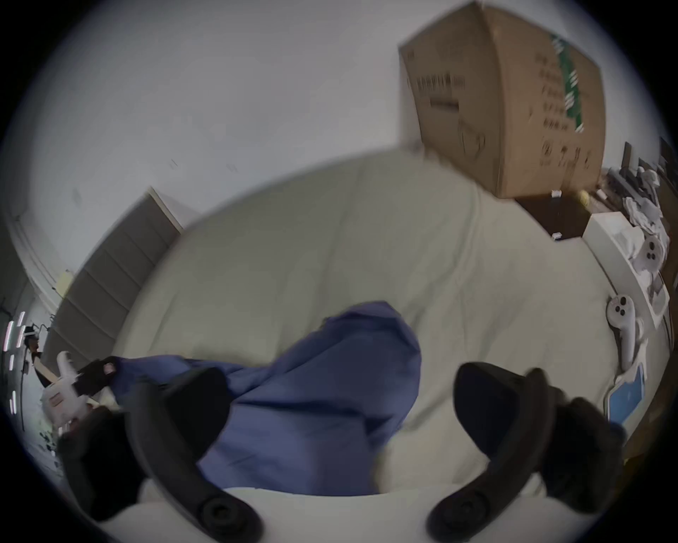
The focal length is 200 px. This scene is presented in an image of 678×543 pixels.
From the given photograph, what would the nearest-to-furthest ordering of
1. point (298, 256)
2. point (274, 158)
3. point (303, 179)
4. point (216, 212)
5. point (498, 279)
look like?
point (498, 279), point (298, 256), point (303, 179), point (274, 158), point (216, 212)

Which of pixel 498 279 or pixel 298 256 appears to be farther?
pixel 298 256

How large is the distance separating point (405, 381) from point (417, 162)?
657mm

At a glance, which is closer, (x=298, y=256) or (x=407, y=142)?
(x=298, y=256)

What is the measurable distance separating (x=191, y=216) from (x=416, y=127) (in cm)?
137.0

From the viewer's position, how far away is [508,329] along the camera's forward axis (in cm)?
19.6

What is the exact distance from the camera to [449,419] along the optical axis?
0.159 metres

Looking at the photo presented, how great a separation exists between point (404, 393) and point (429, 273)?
185 millimetres

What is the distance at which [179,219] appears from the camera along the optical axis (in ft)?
3.380

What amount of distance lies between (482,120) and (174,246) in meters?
1.391

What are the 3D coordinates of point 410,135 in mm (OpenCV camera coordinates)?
(336, -643, 767)

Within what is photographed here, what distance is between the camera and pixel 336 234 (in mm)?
426

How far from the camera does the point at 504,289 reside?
0.231 metres

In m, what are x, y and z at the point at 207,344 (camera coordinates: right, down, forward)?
(-0.261, 0.144, 0.329)

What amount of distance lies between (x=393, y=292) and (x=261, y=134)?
921 millimetres

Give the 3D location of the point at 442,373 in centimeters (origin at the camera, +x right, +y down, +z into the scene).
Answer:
(12.2, 11.9, 19.7)

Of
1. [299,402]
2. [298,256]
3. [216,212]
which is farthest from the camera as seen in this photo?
[216,212]

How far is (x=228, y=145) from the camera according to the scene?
762mm

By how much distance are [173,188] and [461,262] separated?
1.414 metres

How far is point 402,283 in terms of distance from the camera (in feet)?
0.977

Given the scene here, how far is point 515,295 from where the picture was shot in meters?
0.219

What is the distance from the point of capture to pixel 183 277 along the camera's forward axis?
1.826 feet

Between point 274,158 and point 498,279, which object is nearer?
point 498,279
